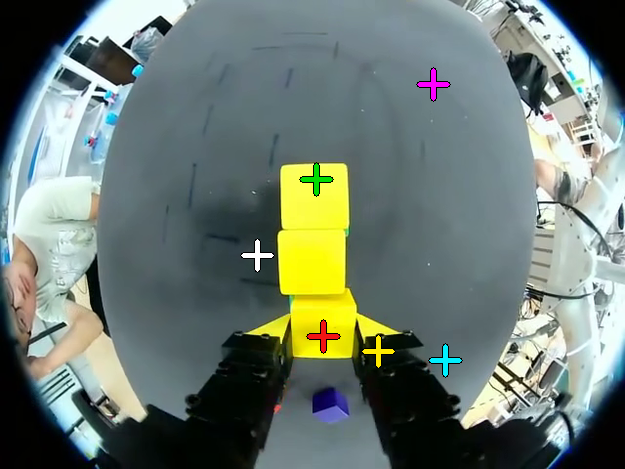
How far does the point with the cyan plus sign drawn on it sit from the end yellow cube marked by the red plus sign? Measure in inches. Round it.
8

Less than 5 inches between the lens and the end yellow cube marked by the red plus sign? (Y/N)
Y

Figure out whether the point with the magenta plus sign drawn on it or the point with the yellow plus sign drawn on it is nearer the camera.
point with the yellow plus sign drawn on it

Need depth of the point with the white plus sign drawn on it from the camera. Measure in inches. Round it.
7

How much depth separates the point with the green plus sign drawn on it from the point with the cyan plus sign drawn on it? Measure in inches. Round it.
4

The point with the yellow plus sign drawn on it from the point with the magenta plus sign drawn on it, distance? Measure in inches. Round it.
11

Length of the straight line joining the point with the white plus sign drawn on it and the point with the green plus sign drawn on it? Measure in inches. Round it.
5

